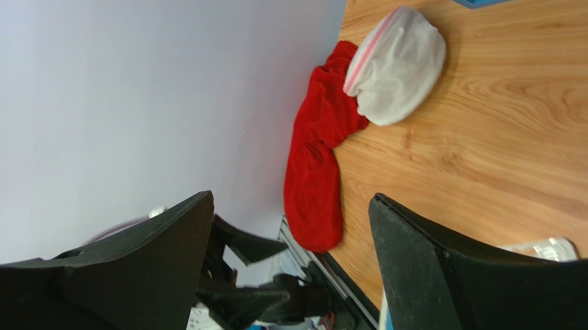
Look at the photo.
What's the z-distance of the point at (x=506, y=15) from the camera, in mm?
360 millimeters.
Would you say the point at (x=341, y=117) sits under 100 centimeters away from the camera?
Yes.
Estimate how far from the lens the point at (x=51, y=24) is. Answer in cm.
56.8 centimeters.
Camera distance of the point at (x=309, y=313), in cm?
57.2 centimeters.
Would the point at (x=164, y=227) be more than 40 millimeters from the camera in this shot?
Yes.
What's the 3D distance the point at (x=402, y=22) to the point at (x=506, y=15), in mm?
126 millimeters.
